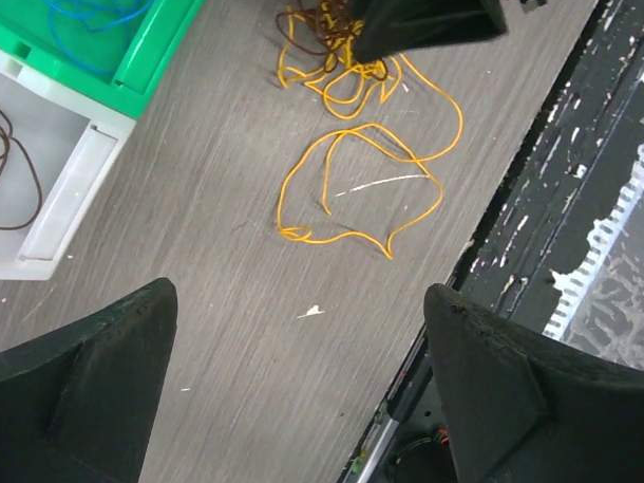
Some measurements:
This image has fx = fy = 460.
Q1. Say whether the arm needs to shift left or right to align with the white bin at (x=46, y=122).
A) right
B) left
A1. B)

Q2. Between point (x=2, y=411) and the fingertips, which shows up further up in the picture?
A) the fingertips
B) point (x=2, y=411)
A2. A)

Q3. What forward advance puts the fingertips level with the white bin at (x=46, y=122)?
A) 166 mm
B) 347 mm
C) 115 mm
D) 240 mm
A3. A)

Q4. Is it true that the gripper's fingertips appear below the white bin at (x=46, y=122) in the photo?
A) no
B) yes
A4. B)

